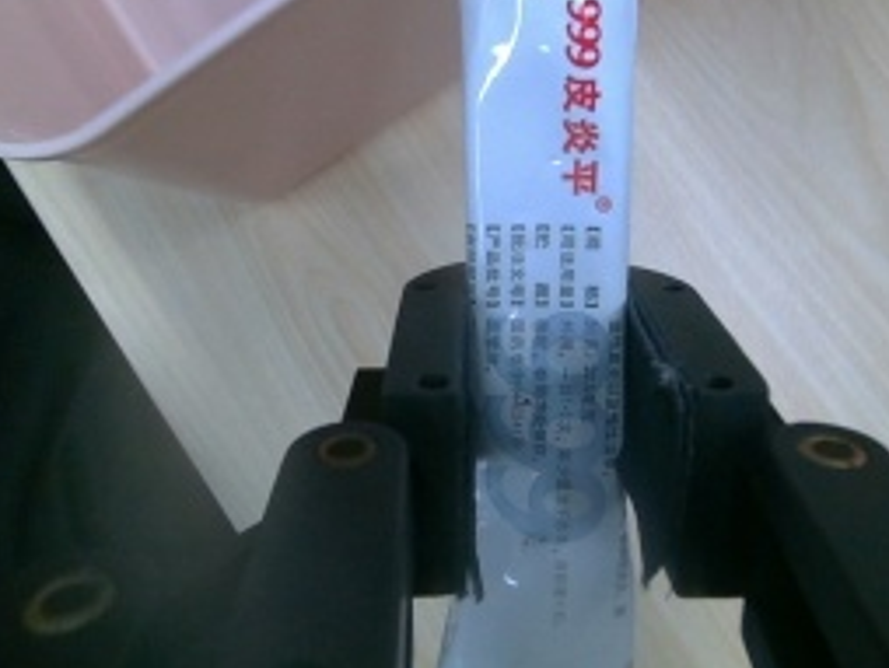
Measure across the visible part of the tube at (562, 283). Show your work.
Physical size ≈ 1.9 cm
Endpoints: (471, 282), (625, 284)
Size in pixels = sqrt((625 - 471)^2 + (284 - 282)^2) = 154 px
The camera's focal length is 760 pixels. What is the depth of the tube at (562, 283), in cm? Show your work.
Distance = focal length * physical size / size in pixels = 760 * 1.9 / 154 = 9.4 cm
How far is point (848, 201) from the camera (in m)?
0.250
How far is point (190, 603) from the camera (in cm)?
6.0
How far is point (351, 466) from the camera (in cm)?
6.9
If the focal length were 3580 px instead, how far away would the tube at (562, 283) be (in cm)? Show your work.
Distance = focal length * physical size / size in pixels = 3580 * 1.9 / 154 = 44.2 cm
